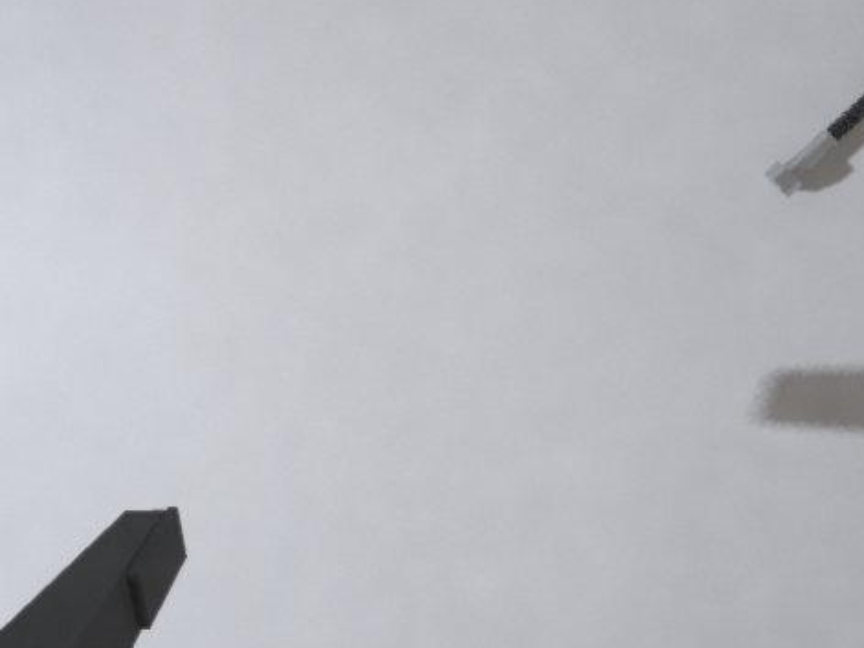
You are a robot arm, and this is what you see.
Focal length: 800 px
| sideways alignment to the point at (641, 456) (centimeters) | right by 2.0 |
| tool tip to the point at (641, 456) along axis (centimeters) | 3.2 |
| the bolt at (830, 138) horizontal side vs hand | right |
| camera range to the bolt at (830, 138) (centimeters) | 11.9 |
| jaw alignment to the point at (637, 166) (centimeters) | right by 1.7, then up by 4.2 |
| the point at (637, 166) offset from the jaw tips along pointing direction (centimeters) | 3.8 |
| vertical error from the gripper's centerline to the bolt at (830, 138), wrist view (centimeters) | up by 4.8 |
